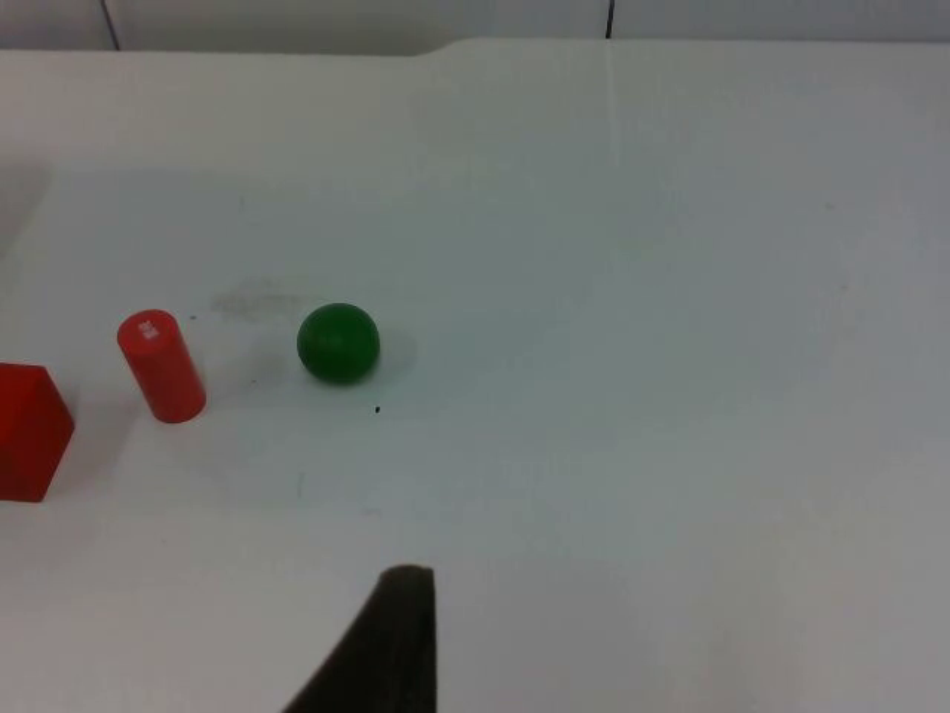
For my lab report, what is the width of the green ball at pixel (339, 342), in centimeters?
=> 4.3 centimeters, roughly.
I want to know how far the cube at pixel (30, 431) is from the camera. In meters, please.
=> Roughly 0.432 meters.
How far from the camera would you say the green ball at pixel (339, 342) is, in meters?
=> 0.474 meters or so.
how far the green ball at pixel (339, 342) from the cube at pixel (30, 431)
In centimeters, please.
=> About 15.2 centimeters apart.
